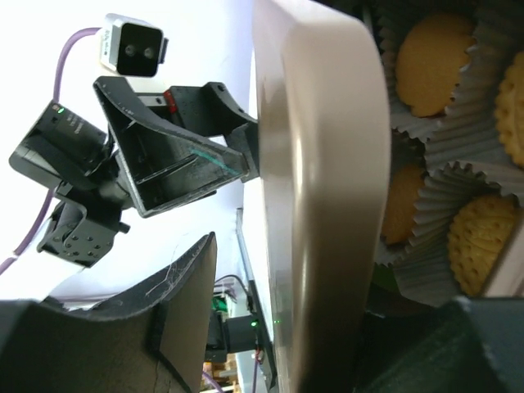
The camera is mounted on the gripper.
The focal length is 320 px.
Gripper's trailing side when heading for the yellow-orange cookie located at <481, 228>, camera view: right or left?
Answer:
left
Which side, left or right, should the arm veer to avoid clipping the round orange cookie located at <406, 182>?
Answer:
left
